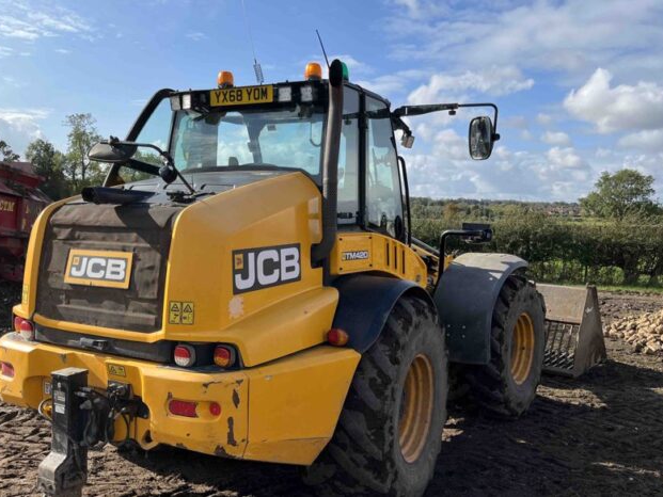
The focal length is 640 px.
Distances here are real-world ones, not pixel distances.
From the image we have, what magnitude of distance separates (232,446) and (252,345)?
46 cm

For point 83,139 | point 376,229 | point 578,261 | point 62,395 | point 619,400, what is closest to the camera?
point 62,395

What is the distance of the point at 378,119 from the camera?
4.50m

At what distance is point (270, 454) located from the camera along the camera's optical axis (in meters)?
3.01

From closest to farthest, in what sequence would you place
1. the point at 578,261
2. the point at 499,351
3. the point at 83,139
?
the point at 499,351 < the point at 578,261 < the point at 83,139

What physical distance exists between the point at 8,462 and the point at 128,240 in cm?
207

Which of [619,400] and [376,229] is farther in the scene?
[619,400]

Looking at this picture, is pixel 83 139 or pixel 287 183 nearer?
pixel 287 183

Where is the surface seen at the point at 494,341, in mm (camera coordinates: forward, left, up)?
(5219, -1302, -747)

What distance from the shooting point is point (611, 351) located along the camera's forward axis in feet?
29.2

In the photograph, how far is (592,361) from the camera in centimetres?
739

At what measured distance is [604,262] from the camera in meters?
19.9

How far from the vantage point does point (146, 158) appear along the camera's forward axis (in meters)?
4.47

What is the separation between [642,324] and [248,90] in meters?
8.37

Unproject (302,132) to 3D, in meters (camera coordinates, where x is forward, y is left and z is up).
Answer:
(3.91, 0.18, 0.71)

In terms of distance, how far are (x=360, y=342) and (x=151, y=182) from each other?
167 centimetres

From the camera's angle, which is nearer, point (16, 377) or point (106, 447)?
point (16, 377)

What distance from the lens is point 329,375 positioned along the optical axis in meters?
3.20

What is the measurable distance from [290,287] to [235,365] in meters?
0.56

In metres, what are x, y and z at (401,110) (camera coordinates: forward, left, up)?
(4.67, -0.51, 1.00)

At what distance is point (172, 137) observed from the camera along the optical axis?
14.6 feet

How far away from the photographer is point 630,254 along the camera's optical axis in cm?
1964

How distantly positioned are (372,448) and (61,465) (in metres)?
1.53
